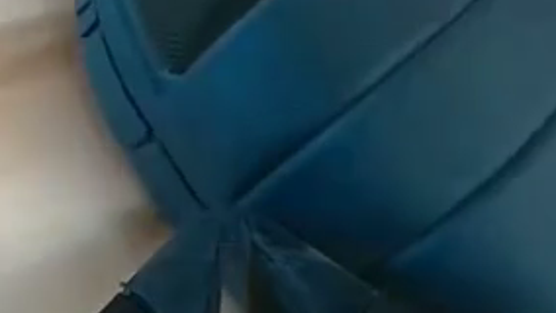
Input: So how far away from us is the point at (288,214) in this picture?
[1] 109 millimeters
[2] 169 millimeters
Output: [1]
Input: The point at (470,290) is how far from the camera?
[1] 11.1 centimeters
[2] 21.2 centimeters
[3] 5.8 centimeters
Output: [1]
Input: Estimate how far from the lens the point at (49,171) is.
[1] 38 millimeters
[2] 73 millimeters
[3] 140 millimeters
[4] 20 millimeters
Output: [3]
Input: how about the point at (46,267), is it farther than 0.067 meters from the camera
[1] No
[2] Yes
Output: [2]
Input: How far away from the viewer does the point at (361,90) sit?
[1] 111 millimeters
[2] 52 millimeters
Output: [1]
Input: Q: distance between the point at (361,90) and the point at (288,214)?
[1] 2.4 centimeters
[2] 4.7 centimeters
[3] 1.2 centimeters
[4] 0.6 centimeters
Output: [1]
